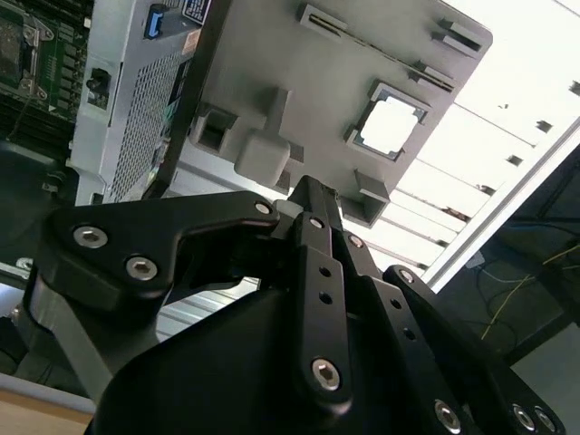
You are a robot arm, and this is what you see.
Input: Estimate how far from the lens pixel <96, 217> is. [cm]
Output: Looks like 8 cm.
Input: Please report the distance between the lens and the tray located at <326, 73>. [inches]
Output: Close to 13 in.
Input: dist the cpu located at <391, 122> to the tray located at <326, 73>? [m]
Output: About 0.07 m apart.
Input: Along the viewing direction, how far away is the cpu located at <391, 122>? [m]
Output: 0.33 m or so.
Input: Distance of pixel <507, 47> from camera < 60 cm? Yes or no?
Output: Yes.
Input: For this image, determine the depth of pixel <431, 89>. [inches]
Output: Roughly 12 in from the viewpoint.
